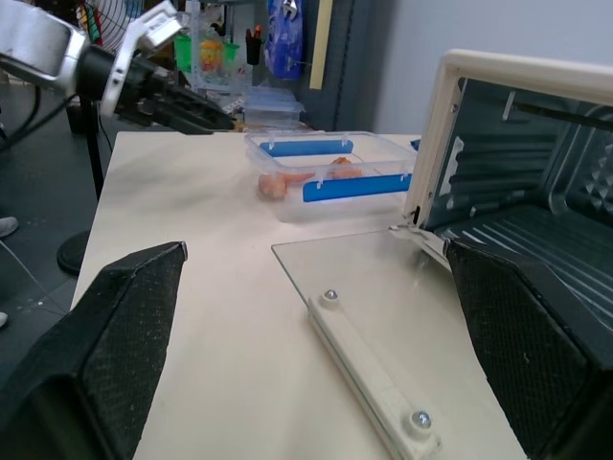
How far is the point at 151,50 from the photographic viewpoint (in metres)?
0.37

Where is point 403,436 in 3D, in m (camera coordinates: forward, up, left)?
(0.182, -0.101, -0.050)

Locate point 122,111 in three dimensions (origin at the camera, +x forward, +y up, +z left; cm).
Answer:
(36.1, 11.2, 17.2)

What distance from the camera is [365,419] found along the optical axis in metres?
0.21

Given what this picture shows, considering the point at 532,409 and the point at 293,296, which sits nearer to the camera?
the point at 532,409

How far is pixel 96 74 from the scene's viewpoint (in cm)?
34.8

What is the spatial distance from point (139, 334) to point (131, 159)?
518mm

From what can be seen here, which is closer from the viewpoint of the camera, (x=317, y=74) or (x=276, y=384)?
(x=276, y=384)

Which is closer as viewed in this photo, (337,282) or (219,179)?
(337,282)

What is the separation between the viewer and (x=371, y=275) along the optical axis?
34.2 cm

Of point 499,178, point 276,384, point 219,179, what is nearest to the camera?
point 276,384

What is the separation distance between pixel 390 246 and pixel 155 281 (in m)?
0.34

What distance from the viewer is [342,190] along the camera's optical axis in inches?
16.03

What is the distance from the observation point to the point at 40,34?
32.4cm

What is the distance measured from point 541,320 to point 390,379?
0.522ft

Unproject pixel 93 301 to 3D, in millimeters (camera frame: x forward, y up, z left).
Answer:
(66, -13, 36)

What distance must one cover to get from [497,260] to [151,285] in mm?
72

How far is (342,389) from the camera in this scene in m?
0.23

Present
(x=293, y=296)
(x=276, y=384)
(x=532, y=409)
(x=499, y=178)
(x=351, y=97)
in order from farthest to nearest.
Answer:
(x=351, y=97), (x=499, y=178), (x=293, y=296), (x=276, y=384), (x=532, y=409)

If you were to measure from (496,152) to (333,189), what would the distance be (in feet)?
0.53

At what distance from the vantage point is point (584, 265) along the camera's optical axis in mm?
315

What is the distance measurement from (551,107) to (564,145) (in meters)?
0.08

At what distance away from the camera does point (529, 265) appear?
0.07 meters
